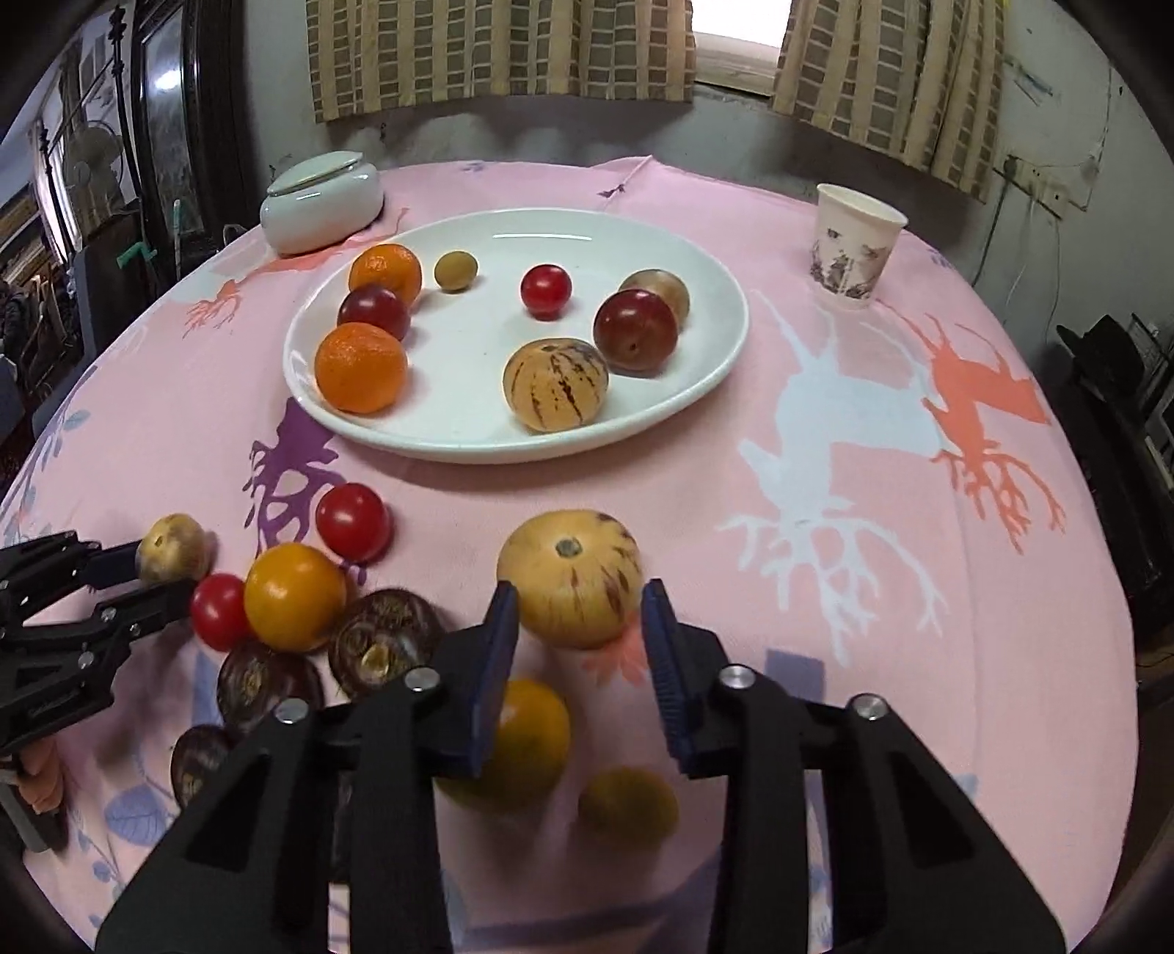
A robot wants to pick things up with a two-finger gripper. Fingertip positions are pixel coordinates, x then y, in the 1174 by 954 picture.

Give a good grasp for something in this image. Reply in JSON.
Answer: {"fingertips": [[564, 856], [685, 752]]}

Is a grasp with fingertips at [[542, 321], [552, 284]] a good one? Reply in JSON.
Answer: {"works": true}

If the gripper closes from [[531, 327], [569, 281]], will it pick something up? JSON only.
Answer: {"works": true}

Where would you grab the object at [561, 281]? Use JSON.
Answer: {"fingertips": [[498, 301], [597, 305]]}

